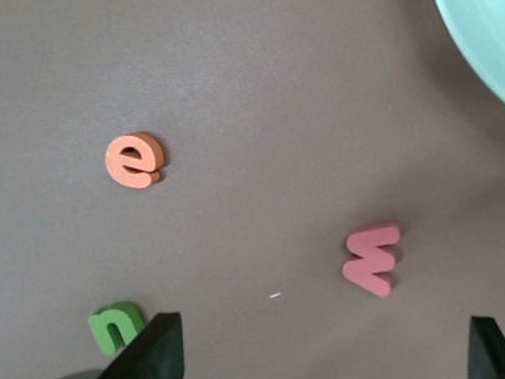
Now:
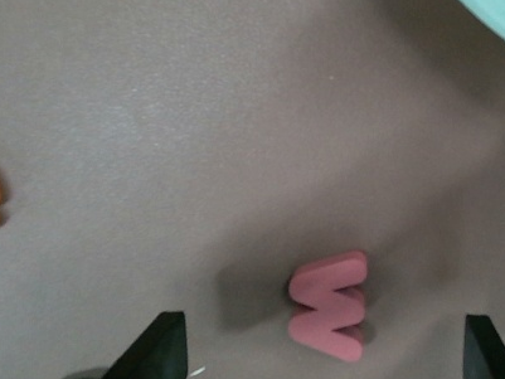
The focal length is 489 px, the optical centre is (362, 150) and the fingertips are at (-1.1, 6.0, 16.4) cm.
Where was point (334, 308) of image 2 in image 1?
[374, 258]
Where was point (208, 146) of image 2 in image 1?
[304, 144]
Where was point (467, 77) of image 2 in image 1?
[483, 117]
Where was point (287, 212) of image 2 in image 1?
[351, 191]
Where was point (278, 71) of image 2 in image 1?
[356, 100]
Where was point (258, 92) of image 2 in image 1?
[342, 112]
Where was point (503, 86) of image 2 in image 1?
out of view
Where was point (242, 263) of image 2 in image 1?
[317, 222]
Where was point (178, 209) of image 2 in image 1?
[278, 183]
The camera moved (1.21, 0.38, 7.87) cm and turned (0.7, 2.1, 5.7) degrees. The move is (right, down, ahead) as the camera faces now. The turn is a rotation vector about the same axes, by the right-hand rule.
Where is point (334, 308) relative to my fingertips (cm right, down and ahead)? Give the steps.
Same point in image 1: (374, 258)
Lens distortion: small
Corrected for the turn = (374, 258) rotated by (-0.7, -2.1, -5.7) degrees = (367, 263)
Parallax in y = 263 − 308 = -45 px
Pixels from centre = 263 − 150 = 113 px
Depth = (focal length × move down − pixels from centre × move ahead) / parallax = (489 × 0.38 − 113 × 7.87) / (-45) = (185.82 − 889.31) / (-45) = -703.49 / (-45) = 15.6 cm
Right of the camera = (x − centre x) × depth / focal length = (334 − 362) × 15.6 / 489 = -0.9 cm
Down from the camera = (y − centre y) × depth / focal length = (308 − 150) × 15.6 / 489 = 5.0 cm
Offset = (right, down, depth) − fingertips = (-0.9, 5.0, 15.6) − (-1.1, 6.0, 16.4) = (0.2, -1.0, -0.8) cm
If I closed now, would that point be between the fingertips? yes
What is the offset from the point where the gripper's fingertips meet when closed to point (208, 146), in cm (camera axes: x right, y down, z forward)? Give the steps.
Same point in image 1: (304, 144)
Lens distortion: small
Corrected for the turn = (304, 144) rotated by (-0.7, -2.1, -5.7) degrees = (286, 157)
Parallax in x = 286 − 208 = 78 px
Pixels from centre = 286 − 362 = -76 px
Depth = (focal length × move right − pixels from centre × move ahead) / parallax = (489 × 1.21 − (-76) × 7.87) / 78 = (591.69 − (-598.12)) / 78 = 1189.81 / 78 = 15.3 cm
Right of the camera = (x − centre x) × depth / focal length = (208 − 362) × 15.3 / 489 = -4.8 cm
Down from the camera = (y − centre y) × depth / focal length = (146 − 150) × 15.3 / 489 = -0.1 cm
Offset = (right, down, depth) − fingertips = (-4.8, -0.1, 15.3) − (-1.1, 6.0, 16.4) = (-3.7, -6.1, -1.1) cm
If I closed now, would that point be between the fingertips? no
